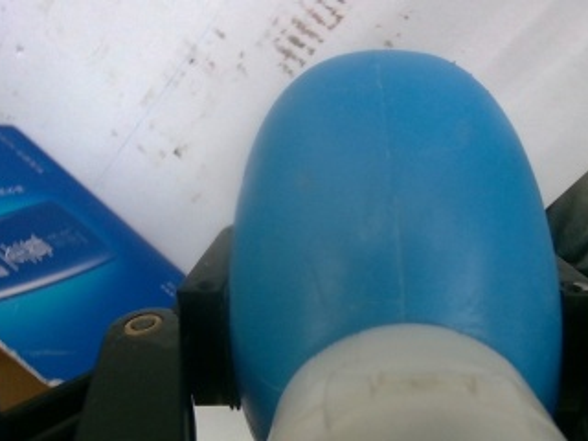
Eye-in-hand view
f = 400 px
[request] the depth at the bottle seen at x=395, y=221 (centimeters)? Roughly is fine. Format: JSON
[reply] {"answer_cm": 7}
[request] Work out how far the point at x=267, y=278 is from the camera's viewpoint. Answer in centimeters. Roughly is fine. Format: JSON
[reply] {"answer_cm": 7}
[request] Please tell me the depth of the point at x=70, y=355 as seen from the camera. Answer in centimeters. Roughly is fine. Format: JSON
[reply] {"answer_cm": 24}
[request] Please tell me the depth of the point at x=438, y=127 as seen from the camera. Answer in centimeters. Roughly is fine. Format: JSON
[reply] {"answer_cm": 7}
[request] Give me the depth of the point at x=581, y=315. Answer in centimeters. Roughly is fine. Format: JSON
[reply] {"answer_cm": 7}
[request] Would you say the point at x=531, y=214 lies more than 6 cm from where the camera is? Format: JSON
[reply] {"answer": true}
